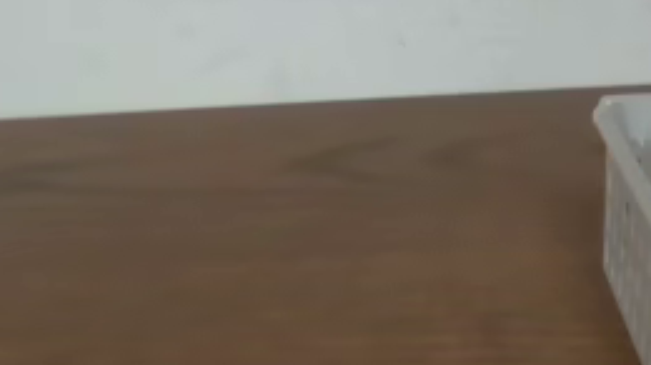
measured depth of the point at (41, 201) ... 52 cm
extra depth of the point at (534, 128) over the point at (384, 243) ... 11 cm
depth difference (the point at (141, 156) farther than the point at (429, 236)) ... 11 cm
